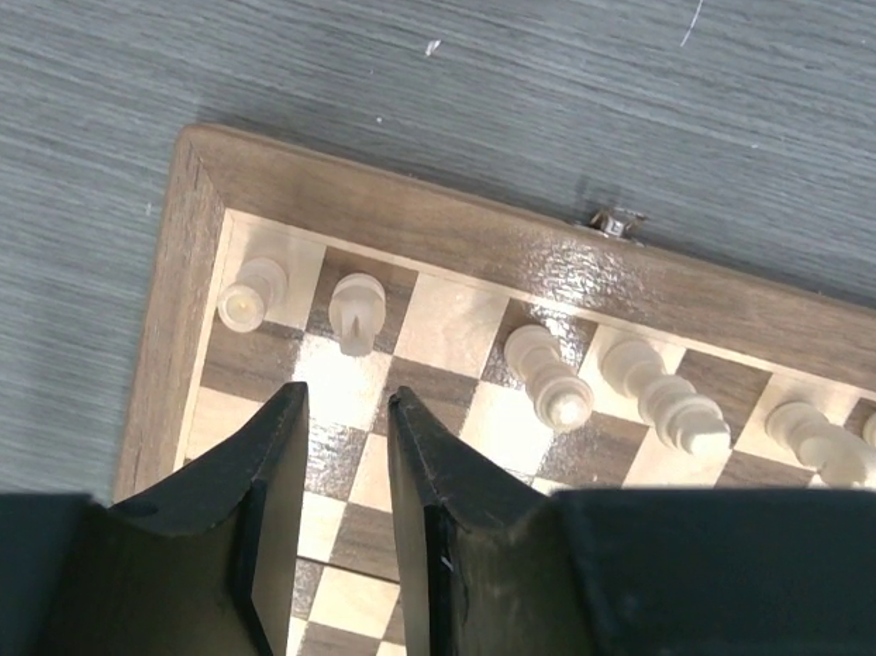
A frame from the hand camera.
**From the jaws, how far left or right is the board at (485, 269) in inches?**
Right by 1.7 inches.

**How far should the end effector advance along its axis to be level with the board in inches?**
2.2 inches.

